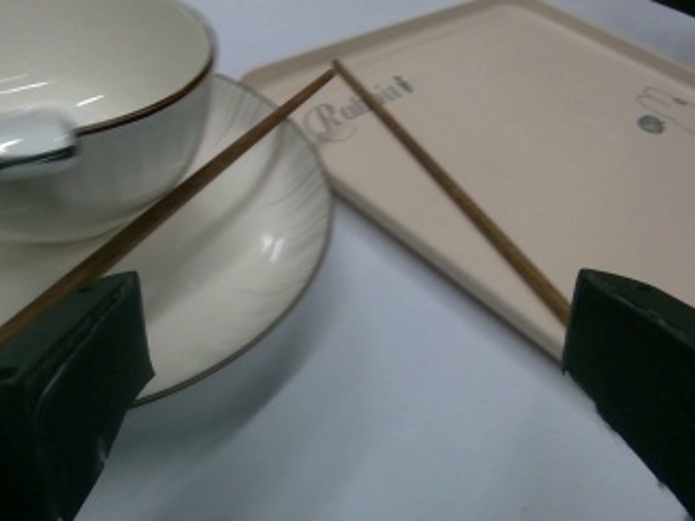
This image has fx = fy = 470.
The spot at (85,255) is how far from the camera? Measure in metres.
about 0.160 m
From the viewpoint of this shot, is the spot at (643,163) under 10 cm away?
no
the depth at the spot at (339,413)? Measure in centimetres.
about 15.8 cm
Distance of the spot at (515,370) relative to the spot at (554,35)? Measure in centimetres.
about 37.9 cm
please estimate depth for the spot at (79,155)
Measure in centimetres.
about 10.9 cm
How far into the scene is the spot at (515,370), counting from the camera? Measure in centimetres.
about 18.9 cm
